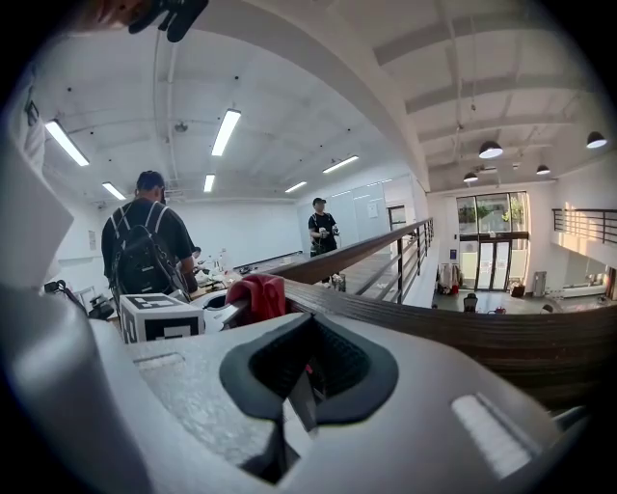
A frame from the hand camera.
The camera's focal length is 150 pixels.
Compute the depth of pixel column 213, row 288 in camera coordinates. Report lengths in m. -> 1.03
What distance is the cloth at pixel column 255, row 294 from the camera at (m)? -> 0.20
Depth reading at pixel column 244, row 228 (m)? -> 5.61
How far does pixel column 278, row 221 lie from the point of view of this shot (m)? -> 6.58
